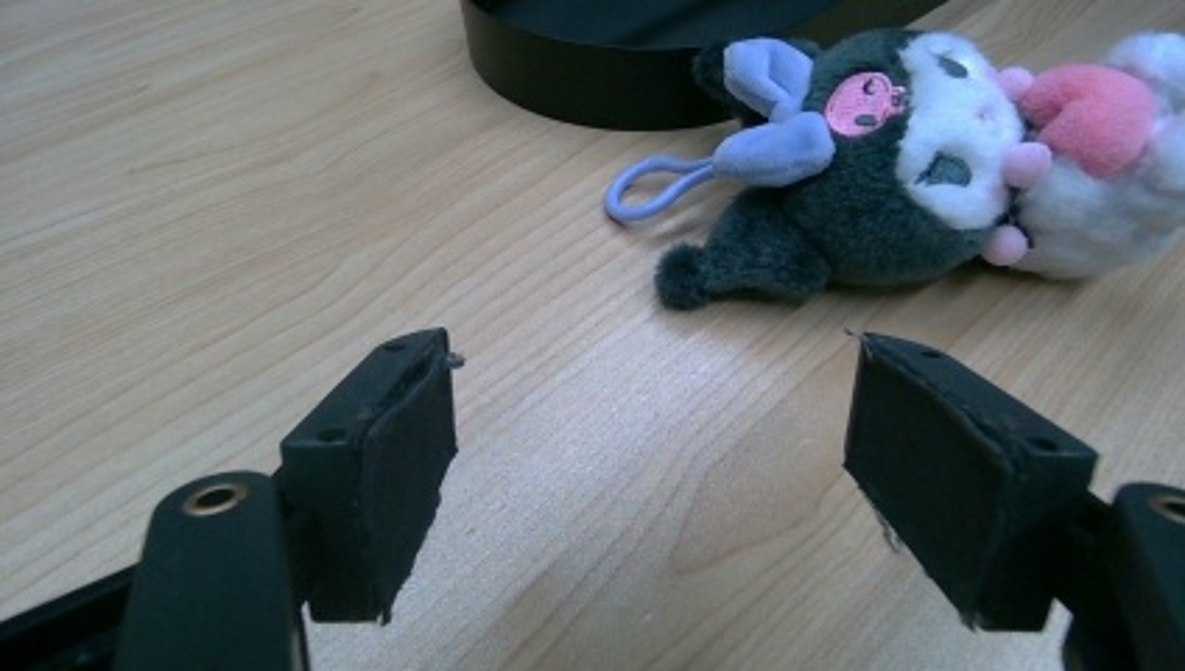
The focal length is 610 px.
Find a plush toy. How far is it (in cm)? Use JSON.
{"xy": [878, 152], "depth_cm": 14.5}
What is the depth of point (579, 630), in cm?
12.0
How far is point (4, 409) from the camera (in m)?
0.154
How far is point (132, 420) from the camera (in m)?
0.151
